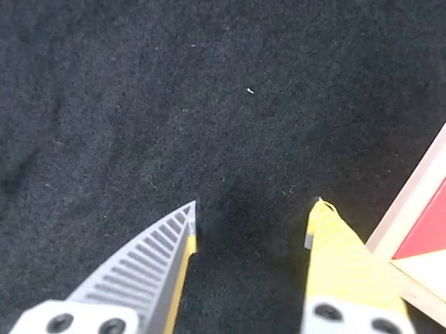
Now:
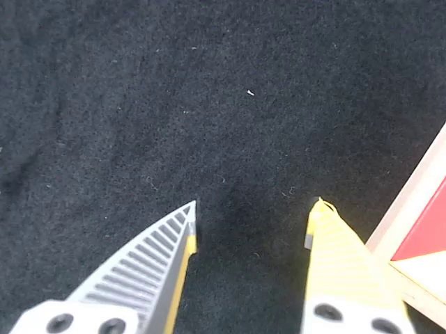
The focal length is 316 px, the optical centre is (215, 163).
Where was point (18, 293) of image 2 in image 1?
[17, 292]
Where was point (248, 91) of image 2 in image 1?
[248, 89]
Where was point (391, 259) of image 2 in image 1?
[392, 258]
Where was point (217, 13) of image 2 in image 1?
[217, 10]
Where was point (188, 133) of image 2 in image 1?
[188, 132]
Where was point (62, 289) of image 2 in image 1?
[61, 288]
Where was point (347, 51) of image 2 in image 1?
[348, 49]
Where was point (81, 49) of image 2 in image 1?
[80, 47]
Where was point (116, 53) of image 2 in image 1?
[115, 50]
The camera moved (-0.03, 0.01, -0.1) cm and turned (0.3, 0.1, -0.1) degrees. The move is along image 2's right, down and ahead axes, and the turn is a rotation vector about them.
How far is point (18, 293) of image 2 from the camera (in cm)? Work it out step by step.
In image 1: (17, 292)
Lens distortion: small
Corrected for the turn = (17, 292) rotated by (-0.3, -0.1, 0.1) degrees = (16, 294)
Shift in x = 16 - 18 = -2 px, too small to triangulate
Estimated depth ≈ 14.5 cm
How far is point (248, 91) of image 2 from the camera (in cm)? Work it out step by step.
In image 1: (248, 89)
Lens distortion: small
Corrected for the turn = (248, 89) rotated by (-0.3, -0.1, 0.1) degrees = (248, 91)
Shift in x = 248 - 248 = 0 px, too small to triangulate
Estimated depth ≈ 14.9 cm
